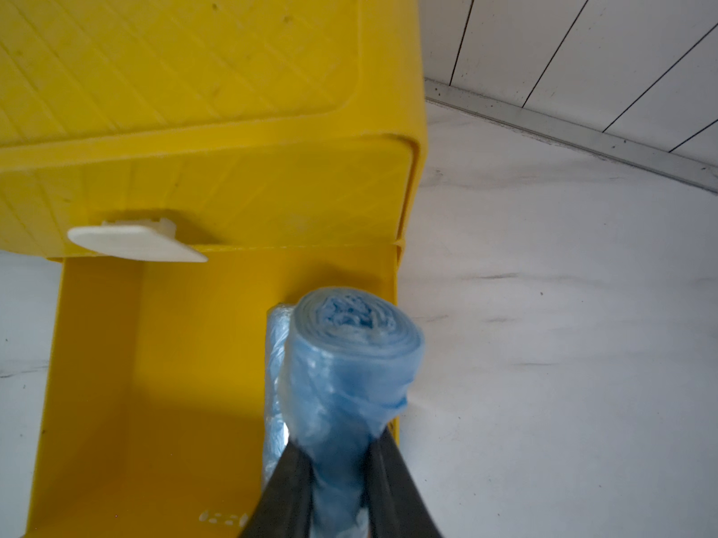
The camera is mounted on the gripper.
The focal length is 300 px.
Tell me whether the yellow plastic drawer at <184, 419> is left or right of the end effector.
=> My answer: left.
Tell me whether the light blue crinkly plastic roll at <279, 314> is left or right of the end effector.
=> My answer: left.
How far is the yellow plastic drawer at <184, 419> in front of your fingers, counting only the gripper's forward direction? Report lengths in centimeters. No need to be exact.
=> Still 8 cm.
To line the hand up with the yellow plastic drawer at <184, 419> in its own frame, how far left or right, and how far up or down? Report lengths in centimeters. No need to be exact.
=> Shift 11 cm left and 9 cm down.
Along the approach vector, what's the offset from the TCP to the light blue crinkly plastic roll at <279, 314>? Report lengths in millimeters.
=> 83 mm in the pointing direction.
